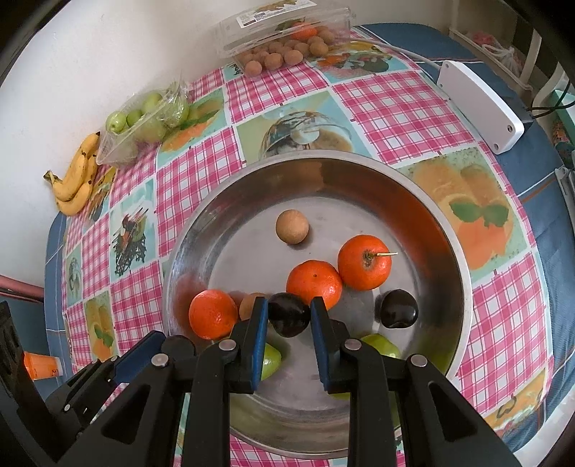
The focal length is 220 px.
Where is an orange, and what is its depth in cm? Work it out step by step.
Pixel: (314, 278)
Edge pixels: (288, 276), (342, 289)
Size in pixels = sqrt((342 - 288)^2 + (289 - 276)^2) = 56 px
True size ≈ 3.7 cm
Depth = focal length * true size / size in pixels = 220 * 3.7 / 56 = 14.5 cm
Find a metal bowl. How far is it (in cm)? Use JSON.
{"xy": [228, 247], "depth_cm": 19.4}
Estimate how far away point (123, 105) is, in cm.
25.4
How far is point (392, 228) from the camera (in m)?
0.15
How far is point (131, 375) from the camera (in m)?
0.12
